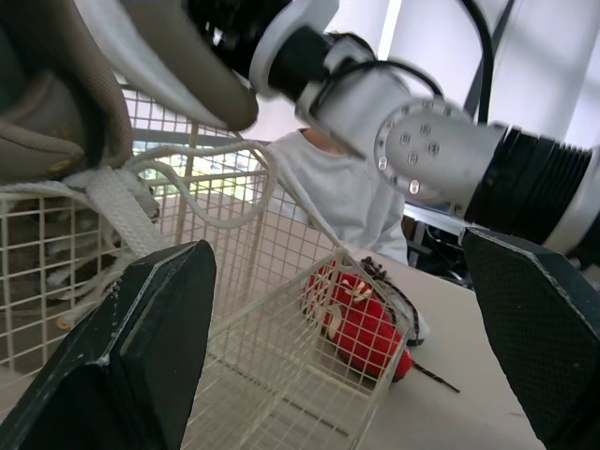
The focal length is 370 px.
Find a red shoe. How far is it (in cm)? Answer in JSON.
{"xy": [359, 325], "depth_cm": 36.8}
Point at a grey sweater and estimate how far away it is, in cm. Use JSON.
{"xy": [342, 189], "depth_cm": 90.6}
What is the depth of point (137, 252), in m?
0.133
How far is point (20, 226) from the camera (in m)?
0.134
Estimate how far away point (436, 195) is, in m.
0.195
